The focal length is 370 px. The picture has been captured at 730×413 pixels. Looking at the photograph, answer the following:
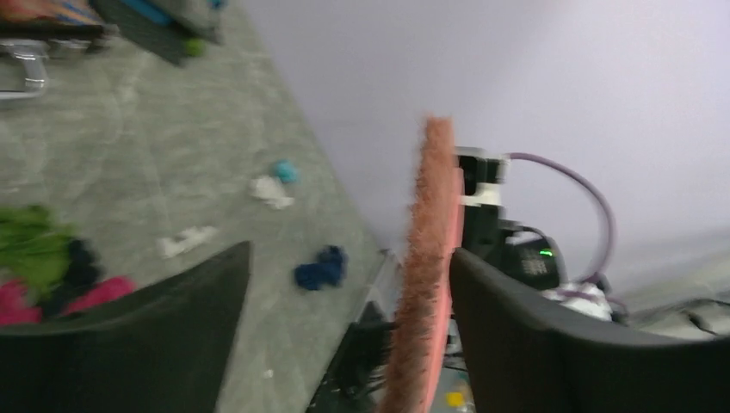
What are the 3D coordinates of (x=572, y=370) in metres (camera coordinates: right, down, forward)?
(0.036, 0.028, 0.064)

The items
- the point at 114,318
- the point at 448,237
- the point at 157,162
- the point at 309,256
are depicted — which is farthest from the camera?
the point at 309,256

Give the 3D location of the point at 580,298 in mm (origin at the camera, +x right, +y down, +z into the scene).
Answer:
(296, 122, 504)

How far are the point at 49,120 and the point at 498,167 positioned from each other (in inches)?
16.03

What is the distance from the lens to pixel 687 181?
659 mm

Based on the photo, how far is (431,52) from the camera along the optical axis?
683 millimetres

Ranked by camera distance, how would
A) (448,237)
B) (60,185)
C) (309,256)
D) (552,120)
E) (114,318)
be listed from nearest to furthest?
1. (114,318)
2. (448,237)
3. (60,185)
4. (309,256)
5. (552,120)

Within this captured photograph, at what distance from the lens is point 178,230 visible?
40.1 centimetres

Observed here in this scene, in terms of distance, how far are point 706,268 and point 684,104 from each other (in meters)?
0.33

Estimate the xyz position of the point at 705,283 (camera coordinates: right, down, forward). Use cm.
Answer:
(68.0, 14.9, 73.2)

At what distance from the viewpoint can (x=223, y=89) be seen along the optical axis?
560 mm

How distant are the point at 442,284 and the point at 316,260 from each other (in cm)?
49.0

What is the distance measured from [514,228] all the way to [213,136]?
39.6cm

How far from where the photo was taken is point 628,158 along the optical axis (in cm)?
66.4

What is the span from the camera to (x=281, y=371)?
453 mm

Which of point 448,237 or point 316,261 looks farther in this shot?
point 316,261

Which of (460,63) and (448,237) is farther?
(460,63)

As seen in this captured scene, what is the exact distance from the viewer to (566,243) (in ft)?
2.53

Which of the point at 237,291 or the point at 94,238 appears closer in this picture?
the point at 237,291

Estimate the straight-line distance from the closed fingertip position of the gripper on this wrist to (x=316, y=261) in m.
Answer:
0.46

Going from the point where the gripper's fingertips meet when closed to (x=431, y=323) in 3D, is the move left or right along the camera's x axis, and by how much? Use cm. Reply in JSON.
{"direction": "right", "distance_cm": 2.8}

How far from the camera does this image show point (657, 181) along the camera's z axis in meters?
0.67

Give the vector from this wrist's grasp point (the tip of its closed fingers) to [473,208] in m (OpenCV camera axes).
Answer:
(0.102, -0.018, 0.179)

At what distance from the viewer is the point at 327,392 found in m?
0.50

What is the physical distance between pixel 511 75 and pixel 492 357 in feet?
2.17

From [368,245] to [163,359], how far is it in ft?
2.28

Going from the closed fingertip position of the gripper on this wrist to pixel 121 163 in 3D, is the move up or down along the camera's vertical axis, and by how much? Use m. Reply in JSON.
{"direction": "up", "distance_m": 0.063}
